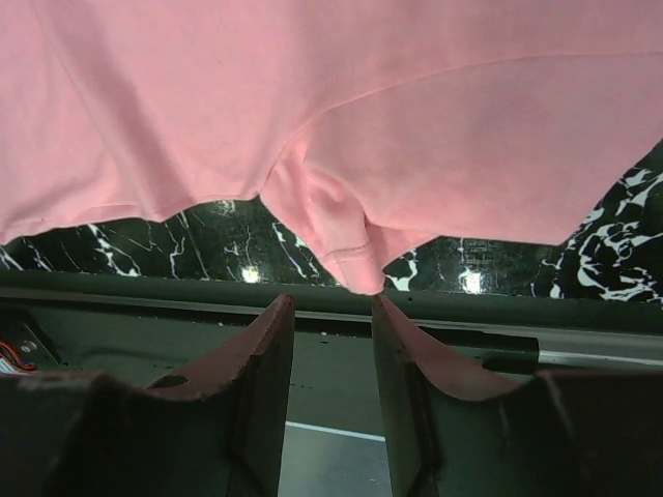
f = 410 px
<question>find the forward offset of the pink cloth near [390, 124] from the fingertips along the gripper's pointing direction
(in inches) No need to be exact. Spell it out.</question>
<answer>three inches</answer>
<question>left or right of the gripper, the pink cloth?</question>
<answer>right</answer>
